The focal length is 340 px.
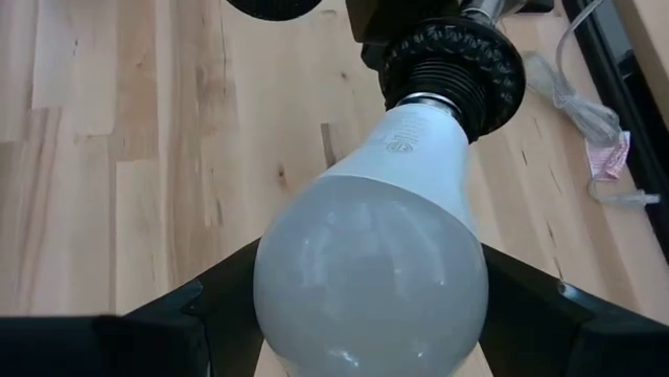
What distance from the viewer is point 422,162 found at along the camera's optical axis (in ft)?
0.299

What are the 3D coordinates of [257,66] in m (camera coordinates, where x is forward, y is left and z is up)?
(0.399, 0.093, 0.146)

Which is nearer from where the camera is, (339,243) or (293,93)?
(339,243)

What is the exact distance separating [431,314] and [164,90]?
0.403m

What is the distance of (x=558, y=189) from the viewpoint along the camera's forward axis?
15.07 inches

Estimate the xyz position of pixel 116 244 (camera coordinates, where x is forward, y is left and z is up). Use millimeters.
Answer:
(333, 218, -54)

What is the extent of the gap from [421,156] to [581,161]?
0.402 m

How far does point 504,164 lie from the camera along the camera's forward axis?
386 millimetres

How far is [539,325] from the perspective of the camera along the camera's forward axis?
68 mm

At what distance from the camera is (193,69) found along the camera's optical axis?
392mm

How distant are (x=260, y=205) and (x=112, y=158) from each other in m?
0.166

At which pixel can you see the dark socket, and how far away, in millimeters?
(451, 63), 160 millimeters

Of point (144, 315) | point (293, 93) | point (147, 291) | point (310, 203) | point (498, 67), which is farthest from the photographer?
point (293, 93)

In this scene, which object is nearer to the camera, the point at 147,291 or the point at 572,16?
the point at 147,291

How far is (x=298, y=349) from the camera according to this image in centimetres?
7.3

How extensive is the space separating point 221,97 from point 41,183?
20.2 centimetres

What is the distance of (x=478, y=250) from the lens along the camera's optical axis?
0.079 metres

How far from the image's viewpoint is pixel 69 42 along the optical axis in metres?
0.390
